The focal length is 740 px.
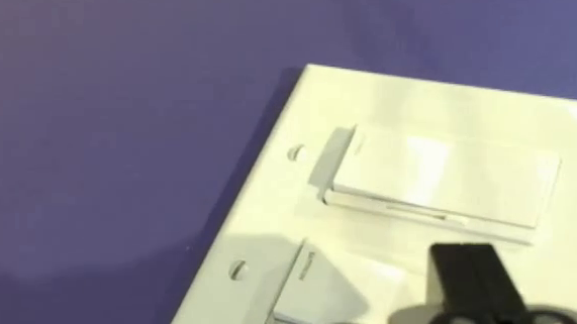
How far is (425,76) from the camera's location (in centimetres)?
25.6

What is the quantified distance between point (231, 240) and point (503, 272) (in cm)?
10.3

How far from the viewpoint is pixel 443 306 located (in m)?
0.140

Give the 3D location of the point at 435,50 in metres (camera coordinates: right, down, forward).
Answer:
(0.052, -0.039, 0.262)

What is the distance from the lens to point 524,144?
222 millimetres

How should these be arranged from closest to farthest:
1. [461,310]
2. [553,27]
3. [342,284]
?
[461,310]
[342,284]
[553,27]

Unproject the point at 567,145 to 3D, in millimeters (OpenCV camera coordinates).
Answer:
(83, -5, 218)

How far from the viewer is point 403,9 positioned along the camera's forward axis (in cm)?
27.8

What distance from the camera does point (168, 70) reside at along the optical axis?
291mm

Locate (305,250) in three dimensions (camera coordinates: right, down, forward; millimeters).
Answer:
(5, 26, 217)

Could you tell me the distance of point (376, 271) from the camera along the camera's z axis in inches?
8.22

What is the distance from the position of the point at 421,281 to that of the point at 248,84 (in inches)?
4.26

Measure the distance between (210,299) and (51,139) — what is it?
0.103 metres

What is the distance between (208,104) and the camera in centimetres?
27.5

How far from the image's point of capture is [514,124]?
0.227m

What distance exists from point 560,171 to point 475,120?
32mm

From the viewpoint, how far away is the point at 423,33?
26.8cm

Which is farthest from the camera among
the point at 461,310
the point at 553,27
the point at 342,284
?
the point at 553,27

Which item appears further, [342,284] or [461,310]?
[342,284]

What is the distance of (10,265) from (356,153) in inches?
4.79

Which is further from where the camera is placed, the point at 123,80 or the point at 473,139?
the point at 123,80

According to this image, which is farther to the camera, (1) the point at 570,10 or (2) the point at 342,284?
(1) the point at 570,10

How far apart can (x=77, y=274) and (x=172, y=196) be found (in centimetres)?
4.0
